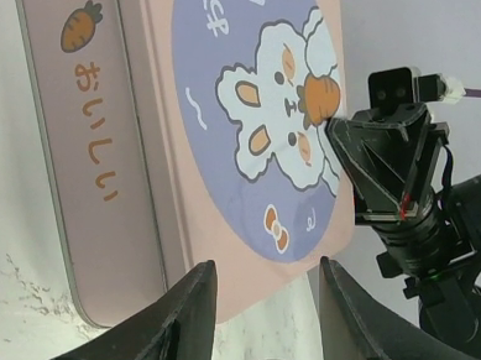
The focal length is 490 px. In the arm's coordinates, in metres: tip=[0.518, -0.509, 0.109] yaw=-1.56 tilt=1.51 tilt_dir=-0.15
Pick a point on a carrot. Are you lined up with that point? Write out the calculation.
Carrot: at (78, 34)
Spot straight below the gripper: (35, 306)
Gap right in the picture ~ -0.044 m, after correcting for the viewing angle (in raw pixels, the point is right of the landing spot)
Gap up in the picture ~ 0.082 m
Picture right, in the arm's axes = (cos(yaw), sin(yaw)) = (cos(-1.56), sin(-1.56)) = (0.011, -1.000)
Picture up, in the arm's axes = (-sin(yaw), cos(yaw)) = (1.000, 0.011)
Move = gap right * picture right + gap up * picture up = -0.044 * (0.011, -1.000) + 0.082 * (1.000, 0.011) = (0.082, 0.045) m
New position = tip + move = (0.518, -0.509) + (0.082, 0.045) = (0.600, -0.464) m
Distance to move = sqrt(0.082**2 + 0.045**2) = 0.094 m
Lined up (within 0.02 m)? 0.094 >= 0.02, so no
